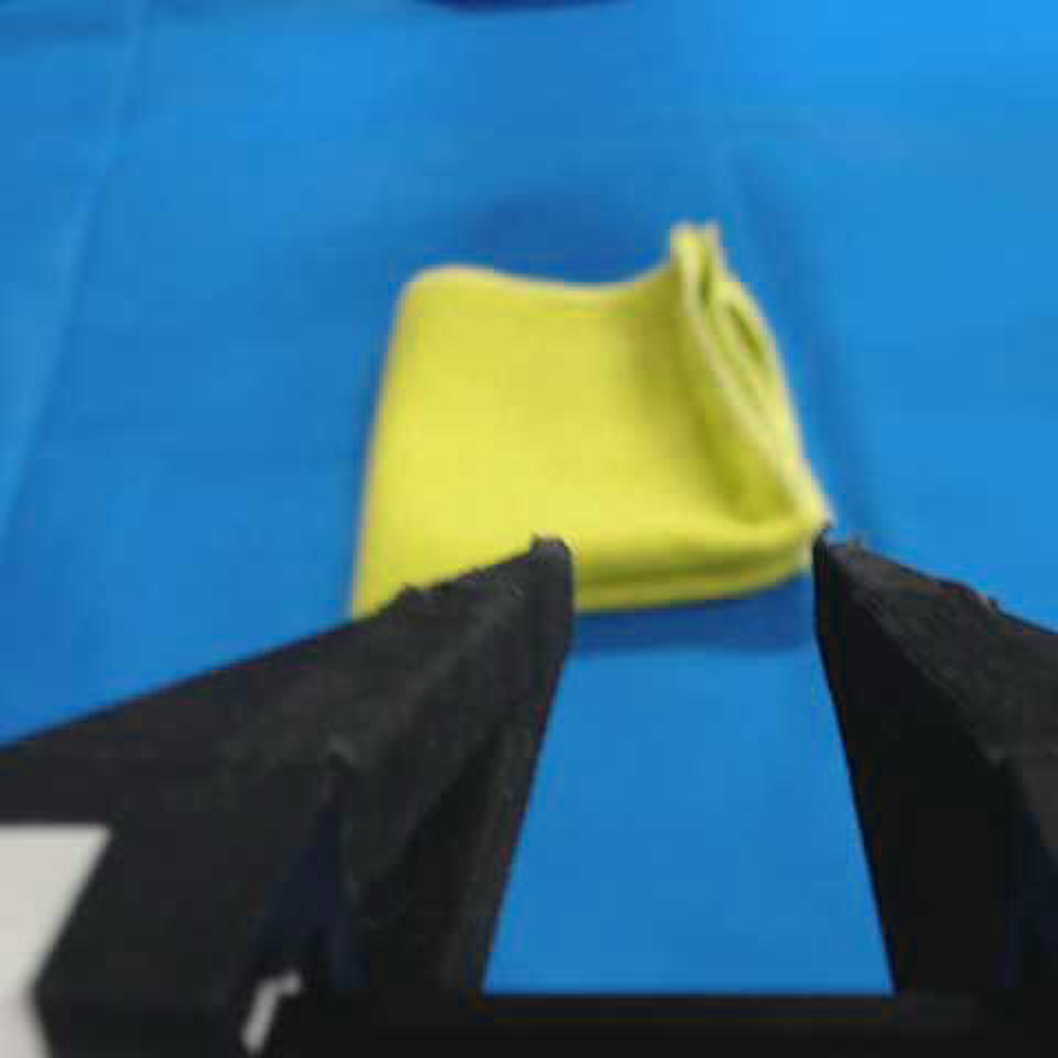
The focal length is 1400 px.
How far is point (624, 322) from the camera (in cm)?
46.5
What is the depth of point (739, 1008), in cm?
7.5
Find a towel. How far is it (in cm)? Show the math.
Location: (578, 437)
Edges: (369, 454), (787, 402)
Size in pixels = √((787 − 369)² + (454 − 402)²) = 421 px
Real size ≈ 13.3 cm
Depth = focal length × real size ÷ size in pixels = 1400 × 13.3 ÷ 421 = 44.2 cm
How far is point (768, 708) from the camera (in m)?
0.392
